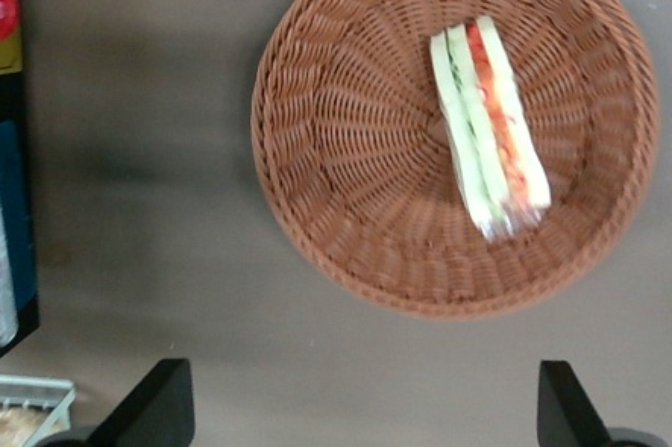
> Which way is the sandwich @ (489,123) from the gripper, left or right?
Right, I think.
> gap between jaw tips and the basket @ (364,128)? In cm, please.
It's 31.9 cm.
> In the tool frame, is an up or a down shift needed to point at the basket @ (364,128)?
Move the gripper up.
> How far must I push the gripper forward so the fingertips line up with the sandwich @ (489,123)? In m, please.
0.232 m more.
